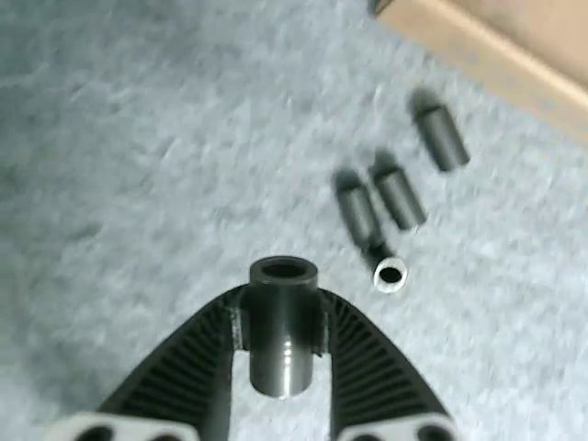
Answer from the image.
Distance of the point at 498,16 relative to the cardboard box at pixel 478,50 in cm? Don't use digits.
Six centimetres.
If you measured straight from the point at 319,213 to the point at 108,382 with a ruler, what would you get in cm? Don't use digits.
Seventeen centimetres.
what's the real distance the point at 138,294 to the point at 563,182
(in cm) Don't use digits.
Twenty-six centimetres.
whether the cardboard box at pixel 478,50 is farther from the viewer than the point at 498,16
No.
